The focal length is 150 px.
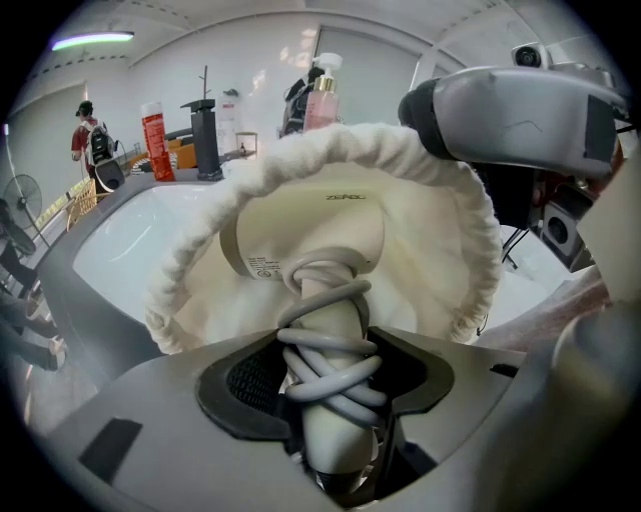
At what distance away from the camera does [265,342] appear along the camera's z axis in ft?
0.222

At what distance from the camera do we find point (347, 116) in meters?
2.028

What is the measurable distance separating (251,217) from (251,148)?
8.748 feet

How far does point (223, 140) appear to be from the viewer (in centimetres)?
193.9

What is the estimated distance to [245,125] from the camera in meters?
1.872

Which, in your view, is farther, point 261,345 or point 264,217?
point 264,217

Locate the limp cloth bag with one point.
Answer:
[200, 269]

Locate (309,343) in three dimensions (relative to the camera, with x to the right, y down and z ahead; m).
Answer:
(-0.007, 0.041, 0.065)

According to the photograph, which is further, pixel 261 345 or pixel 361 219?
pixel 361 219

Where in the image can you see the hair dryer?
(331,225)

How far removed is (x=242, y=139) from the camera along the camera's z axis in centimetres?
180.4

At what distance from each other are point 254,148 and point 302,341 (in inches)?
107.89

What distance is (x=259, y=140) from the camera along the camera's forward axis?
6.819ft

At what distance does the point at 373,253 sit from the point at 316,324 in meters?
0.056

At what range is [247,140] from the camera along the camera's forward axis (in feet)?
5.975

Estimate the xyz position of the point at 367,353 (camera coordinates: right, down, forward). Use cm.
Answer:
(2.1, 5.0, 6.9)

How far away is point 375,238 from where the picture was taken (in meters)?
0.094

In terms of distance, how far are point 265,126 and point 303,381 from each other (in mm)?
3055
